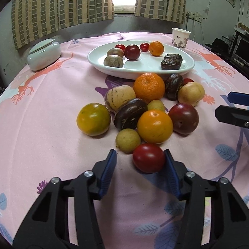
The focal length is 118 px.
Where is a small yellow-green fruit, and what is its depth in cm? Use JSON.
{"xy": [127, 140], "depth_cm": 11.5}
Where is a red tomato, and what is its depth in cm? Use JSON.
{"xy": [149, 158], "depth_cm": 10.1}
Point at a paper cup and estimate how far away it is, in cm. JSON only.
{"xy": [180, 37], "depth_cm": 33.0}
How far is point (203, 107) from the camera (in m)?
0.182
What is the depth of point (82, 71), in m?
0.236
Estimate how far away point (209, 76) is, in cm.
25.9
